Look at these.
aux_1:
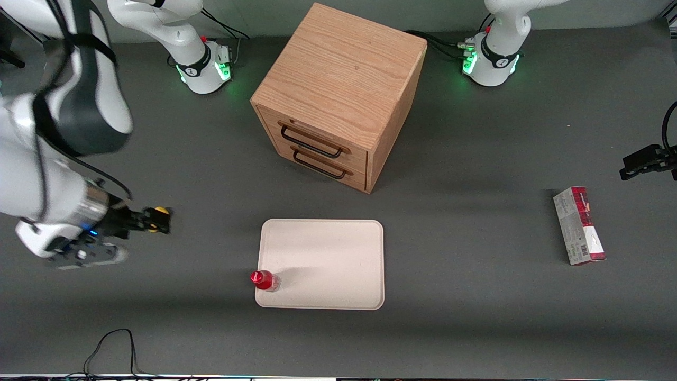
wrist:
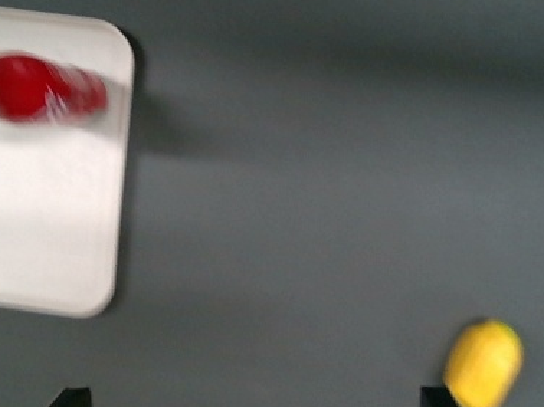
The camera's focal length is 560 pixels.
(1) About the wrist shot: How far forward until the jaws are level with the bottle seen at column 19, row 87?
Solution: 8.8 inches more.
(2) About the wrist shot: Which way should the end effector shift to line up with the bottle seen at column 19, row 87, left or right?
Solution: Left.
